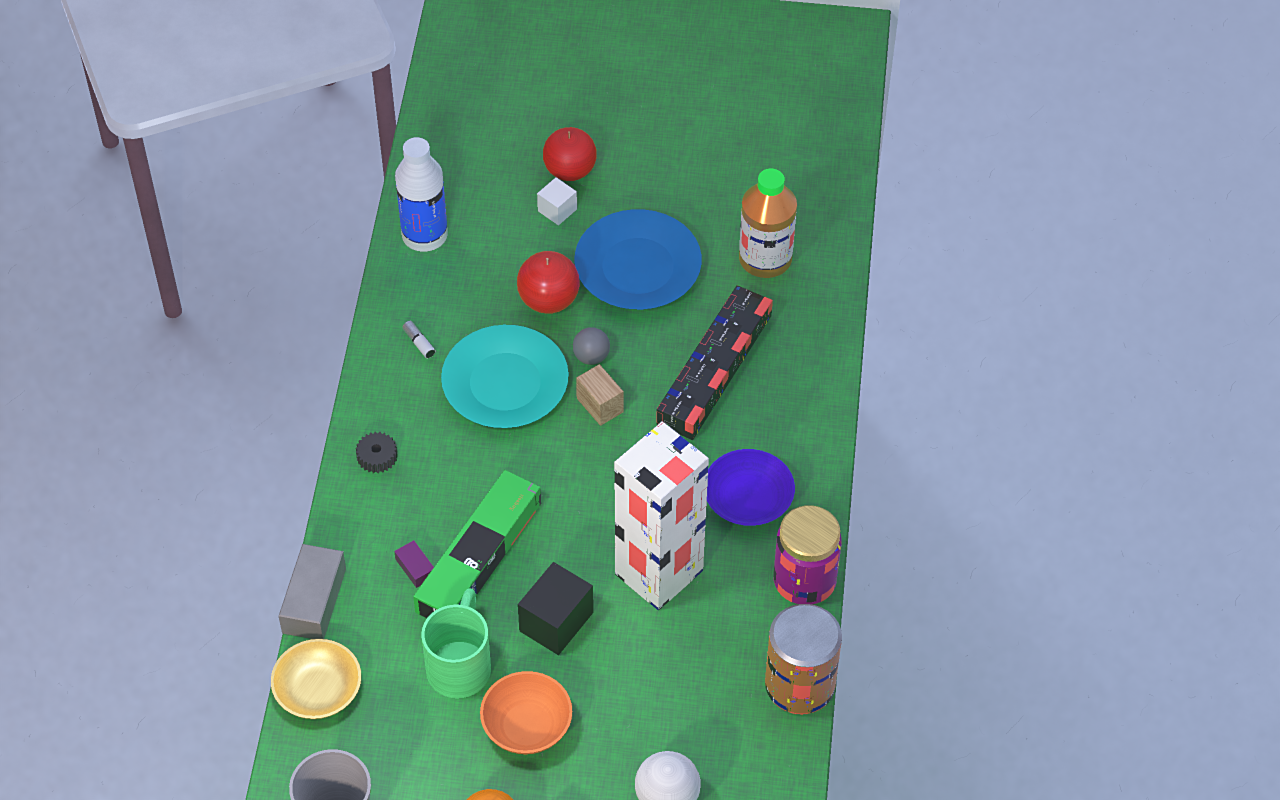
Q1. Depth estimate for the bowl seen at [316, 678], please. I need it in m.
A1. 2.72

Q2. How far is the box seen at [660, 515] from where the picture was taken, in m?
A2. 2.62

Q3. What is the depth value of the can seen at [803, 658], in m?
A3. 2.62

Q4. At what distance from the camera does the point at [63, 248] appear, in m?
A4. 4.18

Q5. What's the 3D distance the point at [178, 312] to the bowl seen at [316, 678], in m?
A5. 1.49

